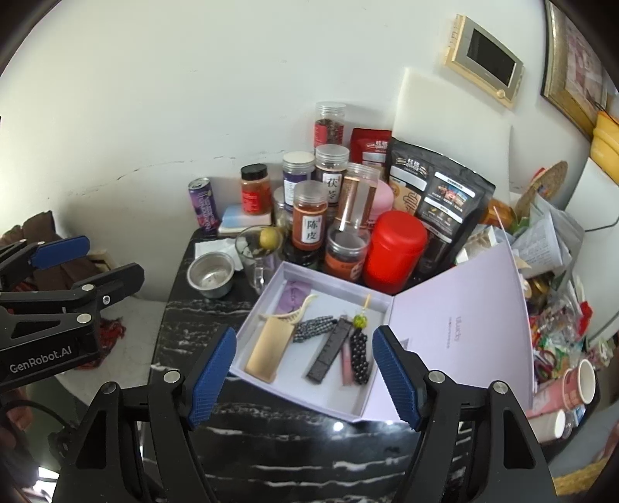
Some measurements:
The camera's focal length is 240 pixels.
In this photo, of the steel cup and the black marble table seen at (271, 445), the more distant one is the steel cup.
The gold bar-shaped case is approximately 46 mm in width.
